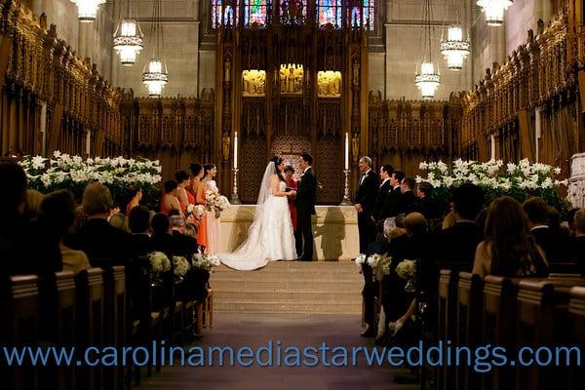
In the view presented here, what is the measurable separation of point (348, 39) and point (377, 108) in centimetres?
200

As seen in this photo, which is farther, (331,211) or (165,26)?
(165,26)

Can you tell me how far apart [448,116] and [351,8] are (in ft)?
14.0

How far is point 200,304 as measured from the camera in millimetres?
10031

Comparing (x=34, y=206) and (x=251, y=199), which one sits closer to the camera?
(x=34, y=206)

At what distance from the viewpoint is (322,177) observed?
79.2ft

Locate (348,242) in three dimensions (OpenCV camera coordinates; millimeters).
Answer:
(1049, 885, 16703)

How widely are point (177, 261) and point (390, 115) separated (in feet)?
53.5

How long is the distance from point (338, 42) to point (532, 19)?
18.2 feet

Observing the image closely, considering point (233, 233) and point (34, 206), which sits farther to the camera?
point (233, 233)

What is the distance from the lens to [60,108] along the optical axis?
691 inches

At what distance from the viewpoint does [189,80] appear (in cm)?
2597

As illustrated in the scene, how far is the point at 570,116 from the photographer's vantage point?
1565 centimetres

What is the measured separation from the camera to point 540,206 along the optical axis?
675 centimetres

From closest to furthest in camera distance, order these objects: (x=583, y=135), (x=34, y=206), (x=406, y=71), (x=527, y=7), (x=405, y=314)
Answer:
(x=34, y=206), (x=405, y=314), (x=583, y=135), (x=527, y=7), (x=406, y=71)

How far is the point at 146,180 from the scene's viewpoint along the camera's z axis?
12312 mm

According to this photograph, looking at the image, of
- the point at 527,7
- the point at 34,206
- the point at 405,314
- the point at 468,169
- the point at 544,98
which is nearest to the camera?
the point at 34,206

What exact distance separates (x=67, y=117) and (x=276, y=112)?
6.49 m

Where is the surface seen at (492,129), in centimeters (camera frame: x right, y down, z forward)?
(474, -156, 2111)

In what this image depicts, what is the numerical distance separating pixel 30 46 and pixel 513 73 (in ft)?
33.8

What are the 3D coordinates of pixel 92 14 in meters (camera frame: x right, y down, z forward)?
(-3.97, -3.58, 17.69)

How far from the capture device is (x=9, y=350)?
3.22 meters

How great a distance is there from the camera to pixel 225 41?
2370 centimetres
